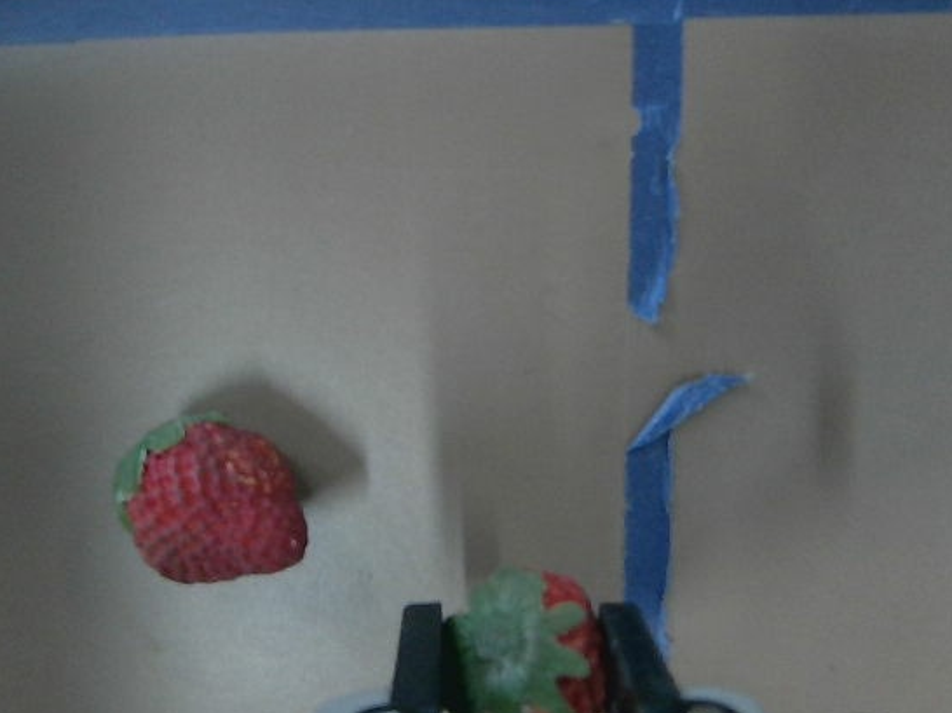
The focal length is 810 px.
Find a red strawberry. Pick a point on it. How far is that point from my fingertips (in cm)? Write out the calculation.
Where the fingertips would meet: pixel (520, 655), depth ≈ 16.0 cm
Red strawberry: pixel (206, 501), depth ≈ 14.5 cm
Forward = object depth − fingertip depth = 14.5 − 16.0 = -1.5 cm
Right of the fingertips ≈ -5.8 cm
Down from the fingertips ≈ -3.3 cm
Total distance = √(forward² + right² + down²) = √((-1.5)² + (-5.8)² + (-3.3)²) = 6.8 cm
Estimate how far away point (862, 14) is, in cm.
15.7
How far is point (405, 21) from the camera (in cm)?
16.0
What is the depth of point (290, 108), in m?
0.16
